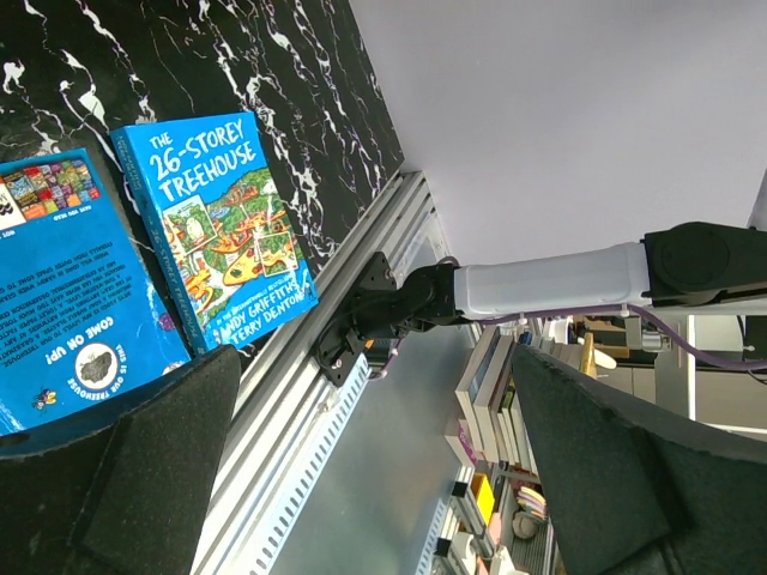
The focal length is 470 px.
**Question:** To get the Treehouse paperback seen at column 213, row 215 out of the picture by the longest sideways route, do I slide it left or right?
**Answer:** right

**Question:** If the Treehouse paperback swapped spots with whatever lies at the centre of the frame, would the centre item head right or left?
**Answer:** left

